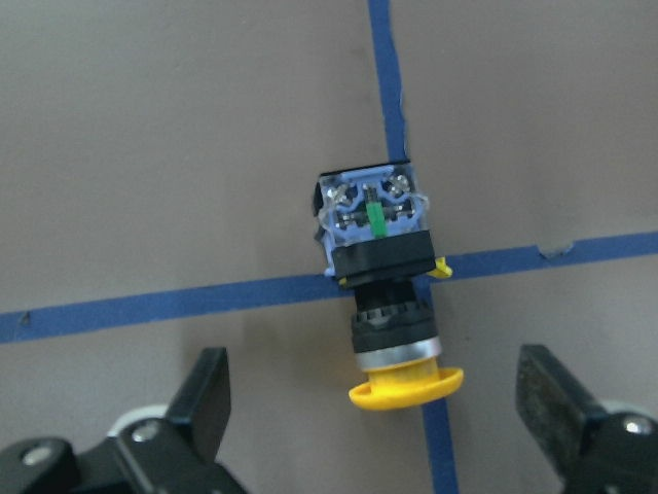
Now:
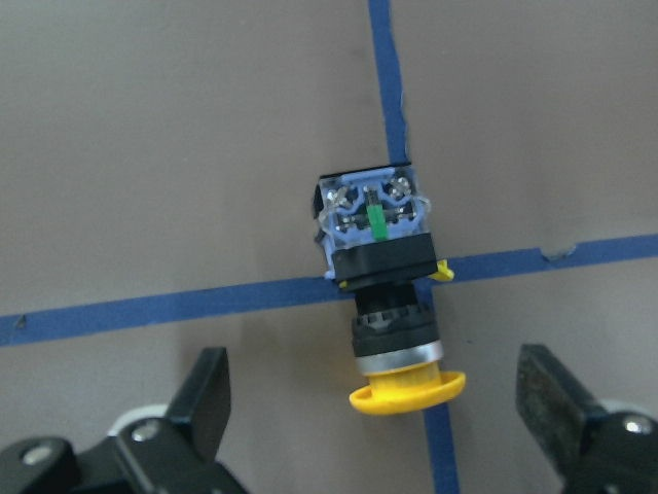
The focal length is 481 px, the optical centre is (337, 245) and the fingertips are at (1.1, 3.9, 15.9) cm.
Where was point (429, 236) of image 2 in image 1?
[427, 233]
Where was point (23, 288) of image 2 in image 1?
[28, 287]
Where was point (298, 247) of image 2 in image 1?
[299, 244]
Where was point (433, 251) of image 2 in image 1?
[431, 248]
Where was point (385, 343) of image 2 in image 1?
[384, 339]
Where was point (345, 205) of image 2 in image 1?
[345, 202]
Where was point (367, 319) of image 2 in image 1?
[366, 316]
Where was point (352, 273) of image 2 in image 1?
[351, 270]
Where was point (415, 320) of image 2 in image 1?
[414, 317]
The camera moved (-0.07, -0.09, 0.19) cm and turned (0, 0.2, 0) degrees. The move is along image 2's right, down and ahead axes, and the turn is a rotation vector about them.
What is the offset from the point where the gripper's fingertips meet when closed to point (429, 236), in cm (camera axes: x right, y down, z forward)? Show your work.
Same point in image 1: (427, 233)
Lens distortion: small
With the camera's turn undone = (427, 233) rotated by (0, -0.2, 0) degrees = (425, 233)
Parallax in x = 425 - 429 = -4 px, too small to triangulate
Depth by eye ≈ 15.7 cm
Right of the camera = (x - centre x) · depth / focal length = (429 - 337) · 15.7 / 481 = 3.0 cm
Down from the camera = (y - centre y) · depth / focal length = (236 - 245) · 15.7 / 481 = -0.3 cm
Offset = (right, down, depth) - fingertips = (3.0, -0.3, 15.7) - (1.1, 3.9, 15.9) = (1.9, -4.2, -0.2) cm
Would the fingertips close on that exact spot? no
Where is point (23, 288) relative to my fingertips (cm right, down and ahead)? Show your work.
Same point in image 1: (28, 287)
Lens distortion: small
With the camera's turn undone = (28, 287) rotated by (0, -0.2, 0) degrees = (26, 287)
Parallax in x = 26 - 23 = 3 px, too small to triangulate
Depth by eye ≈ 16.2 cm
Right of the camera = (x - centre x) · depth / focal length = (23 - 337) · 16.2 / 481 = -10.6 cm
Down from the camera = (y - centre y) · depth / focal length = (288 - 245) · 16.2 / 481 = 1.4 cm
Offset = (right, down, depth) - fingertips = (-10.6, 1.4, 16.2) - (1.1, 3.9, 15.9) = (-11.7, -2.5, 0.3) cm
Would the fingertips close on that exact spot? no
